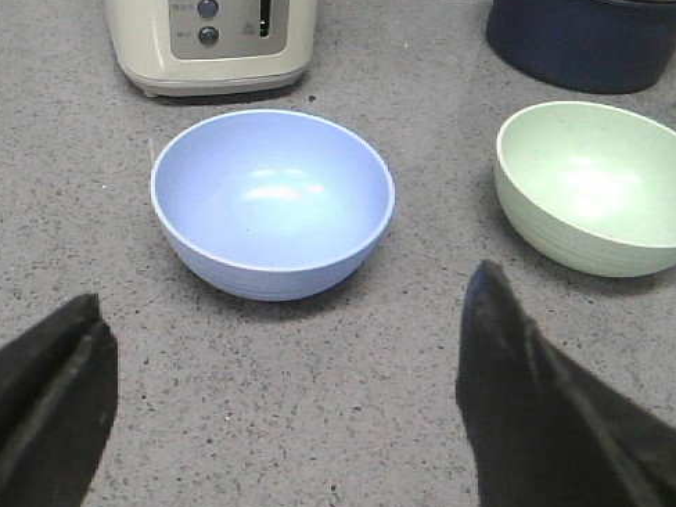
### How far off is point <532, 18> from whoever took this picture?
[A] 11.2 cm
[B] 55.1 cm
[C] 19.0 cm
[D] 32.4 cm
[B]

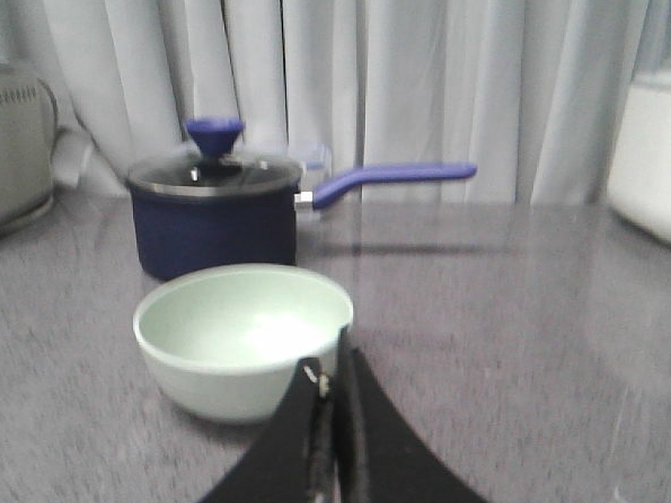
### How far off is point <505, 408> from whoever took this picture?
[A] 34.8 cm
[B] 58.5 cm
[A]

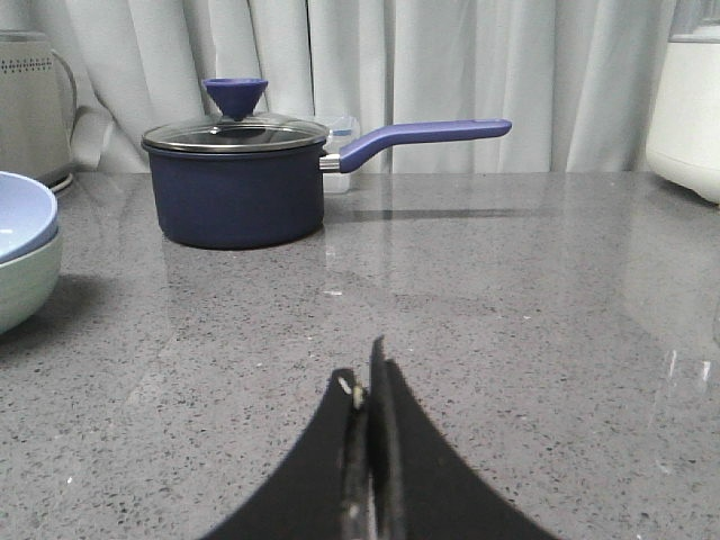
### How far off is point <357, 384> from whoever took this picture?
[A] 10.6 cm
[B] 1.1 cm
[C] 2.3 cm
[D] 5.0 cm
[A]

